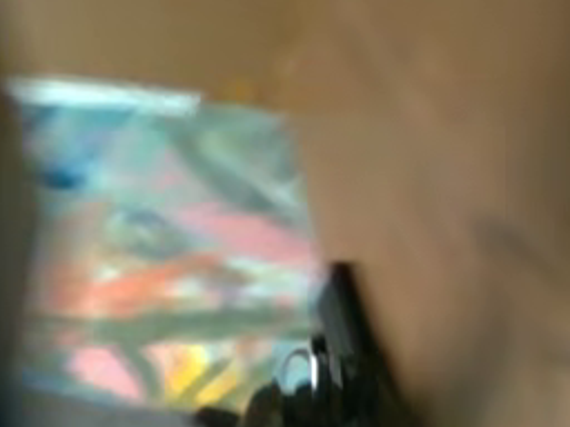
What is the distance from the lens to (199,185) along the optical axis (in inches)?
41.39

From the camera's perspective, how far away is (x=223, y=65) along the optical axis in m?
0.918

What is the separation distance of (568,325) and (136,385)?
3.528 feet

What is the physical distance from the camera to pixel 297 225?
3.716ft

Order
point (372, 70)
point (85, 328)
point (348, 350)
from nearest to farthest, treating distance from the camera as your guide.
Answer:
point (348, 350) < point (372, 70) < point (85, 328)

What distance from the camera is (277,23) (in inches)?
34.99

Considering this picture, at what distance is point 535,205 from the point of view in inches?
15.56

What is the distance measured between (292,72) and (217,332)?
0.553 meters

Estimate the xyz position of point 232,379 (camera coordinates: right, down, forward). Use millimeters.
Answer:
(-95, 304, 1355)

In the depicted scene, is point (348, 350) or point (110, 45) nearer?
point (348, 350)

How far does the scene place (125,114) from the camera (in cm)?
95.9

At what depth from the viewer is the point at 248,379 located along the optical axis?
4.470ft

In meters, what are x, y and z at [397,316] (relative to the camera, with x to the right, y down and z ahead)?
(0.086, 0.079, 0.556)

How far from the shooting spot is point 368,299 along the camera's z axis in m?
0.611

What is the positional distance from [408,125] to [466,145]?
94mm

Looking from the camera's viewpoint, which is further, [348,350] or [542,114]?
[348,350]

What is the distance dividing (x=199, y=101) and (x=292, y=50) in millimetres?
153

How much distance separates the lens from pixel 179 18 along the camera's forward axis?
86.6 cm

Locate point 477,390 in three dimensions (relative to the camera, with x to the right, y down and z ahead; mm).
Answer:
(117, 107, 443)

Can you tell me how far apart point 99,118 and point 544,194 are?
0.699m

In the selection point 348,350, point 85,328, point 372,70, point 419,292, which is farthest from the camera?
point 85,328

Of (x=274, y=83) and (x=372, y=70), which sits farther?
(x=274, y=83)

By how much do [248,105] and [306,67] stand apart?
16.9 centimetres
